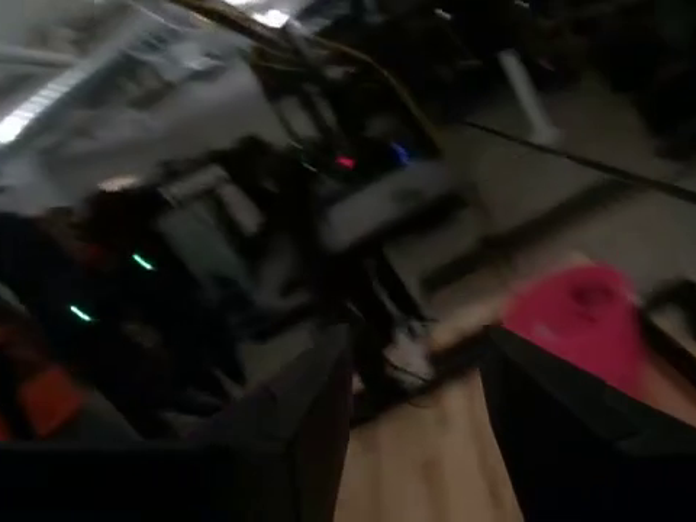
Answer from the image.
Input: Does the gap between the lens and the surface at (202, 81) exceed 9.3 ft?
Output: Yes
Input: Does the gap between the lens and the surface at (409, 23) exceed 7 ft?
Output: Yes
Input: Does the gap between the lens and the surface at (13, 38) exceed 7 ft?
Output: Yes
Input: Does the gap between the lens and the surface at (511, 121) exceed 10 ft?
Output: Yes
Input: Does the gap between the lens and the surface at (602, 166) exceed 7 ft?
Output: Yes
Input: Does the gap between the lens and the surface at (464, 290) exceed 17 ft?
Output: No
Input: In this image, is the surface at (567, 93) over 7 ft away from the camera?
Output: Yes
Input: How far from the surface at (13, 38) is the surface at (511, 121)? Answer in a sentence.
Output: The Euclidean distance from the surface at (511, 121) to the surface at (13, 38) measures 14.4 ft.
